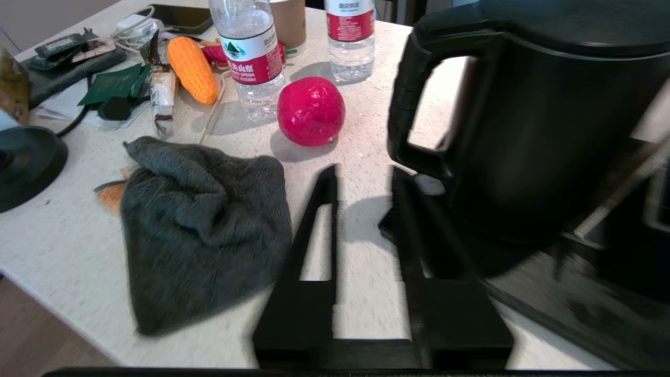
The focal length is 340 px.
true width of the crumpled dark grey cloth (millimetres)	170
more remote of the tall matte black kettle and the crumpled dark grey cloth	crumpled dark grey cloth
